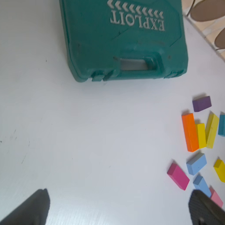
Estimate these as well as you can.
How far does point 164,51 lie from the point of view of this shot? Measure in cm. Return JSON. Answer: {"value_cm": 27.5}
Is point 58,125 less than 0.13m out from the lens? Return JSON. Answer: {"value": false}
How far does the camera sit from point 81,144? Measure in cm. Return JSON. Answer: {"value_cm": 25.3}
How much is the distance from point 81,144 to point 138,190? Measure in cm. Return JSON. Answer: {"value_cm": 15.2}
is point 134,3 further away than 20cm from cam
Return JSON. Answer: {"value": true}
